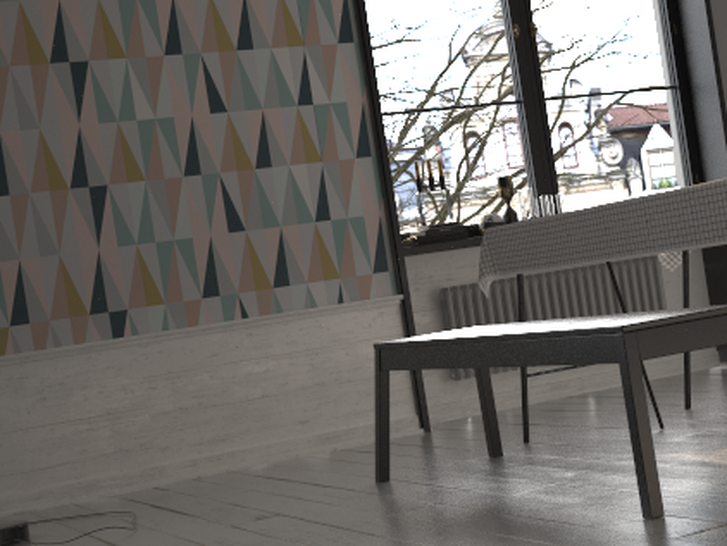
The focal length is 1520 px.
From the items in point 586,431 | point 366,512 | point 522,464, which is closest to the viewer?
point 366,512

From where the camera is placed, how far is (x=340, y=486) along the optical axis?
5.07 meters

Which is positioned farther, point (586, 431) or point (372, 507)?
point (586, 431)

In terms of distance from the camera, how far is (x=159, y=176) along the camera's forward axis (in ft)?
20.2

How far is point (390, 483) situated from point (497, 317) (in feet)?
6.86

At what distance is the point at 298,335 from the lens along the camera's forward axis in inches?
249

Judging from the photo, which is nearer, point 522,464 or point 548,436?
point 522,464

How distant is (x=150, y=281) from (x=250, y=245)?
1.44 ft

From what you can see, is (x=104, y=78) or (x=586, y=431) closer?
(x=586, y=431)

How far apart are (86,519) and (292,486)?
27.9 inches

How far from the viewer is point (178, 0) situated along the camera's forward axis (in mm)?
6234

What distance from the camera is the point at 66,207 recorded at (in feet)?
19.7

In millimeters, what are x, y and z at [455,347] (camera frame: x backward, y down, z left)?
(-4440, 216, -270)

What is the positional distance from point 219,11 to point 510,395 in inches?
85.3

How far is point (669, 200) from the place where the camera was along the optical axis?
4325 mm

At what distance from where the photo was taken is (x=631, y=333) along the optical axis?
3.59 meters

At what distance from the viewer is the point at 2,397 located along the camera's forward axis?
586 centimetres

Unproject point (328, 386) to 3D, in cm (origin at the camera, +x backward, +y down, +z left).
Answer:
(-636, 47, 14)

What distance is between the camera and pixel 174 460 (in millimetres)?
6090

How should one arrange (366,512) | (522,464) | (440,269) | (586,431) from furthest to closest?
(440,269) → (586,431) → (522,464) → (366,512)

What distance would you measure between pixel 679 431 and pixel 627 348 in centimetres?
161

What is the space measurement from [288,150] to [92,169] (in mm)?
813

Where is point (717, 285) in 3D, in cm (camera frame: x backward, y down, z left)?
(-738, 6, -174)
